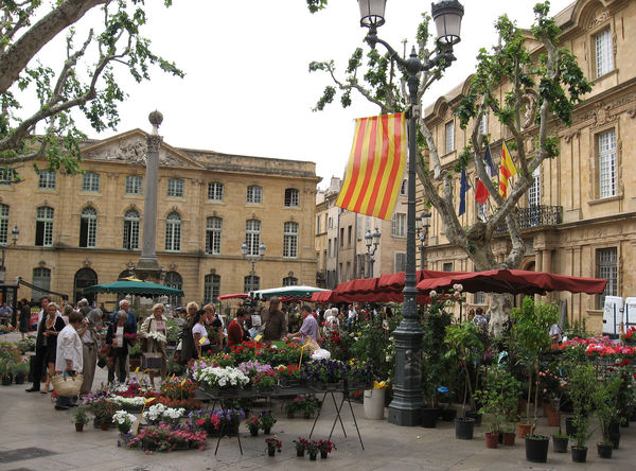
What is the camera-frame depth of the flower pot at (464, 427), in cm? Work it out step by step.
Edge pixels: (464, 417), (464, 440)
True size across the view ≈ 30.9 cm
Size in the image = 440 - 417 = 23 px
Focal length ≈ 610 px
Distance = focal length * true size / size in the image = 610 * 30.9 / 23 = 819.5 cm
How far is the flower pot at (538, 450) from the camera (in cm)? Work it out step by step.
Edge pixels: (537, 435), (537, 463)
True size across the view ≈ 32.6 cm
Size in the image = 463 - 435 = 28 px
Distance = focal length * true size / size in the image = 610 * 32.6 / 28 = 710.2 cm
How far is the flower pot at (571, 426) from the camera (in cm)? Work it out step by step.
Edge pixels: (569, 416), (572, 437)
True size across the view ≈ 29.0 cm
Size in the image = sqrt((572 - 569)^2 + (437 - 416)^2) = 21 px
Distance = focal length * true size / size in the image = 610 * 29.0 / 21 = 842.4 cm
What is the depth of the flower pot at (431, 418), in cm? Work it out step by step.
Edge pixels: (429, 406), (429, 428)
True size across the view ≈ 31.7 cm
Size in the image = 428 - 406 = 22 px
Distance = focal length * true size / size in the image = 610 * 31.7 / 22 = 879.0 cm
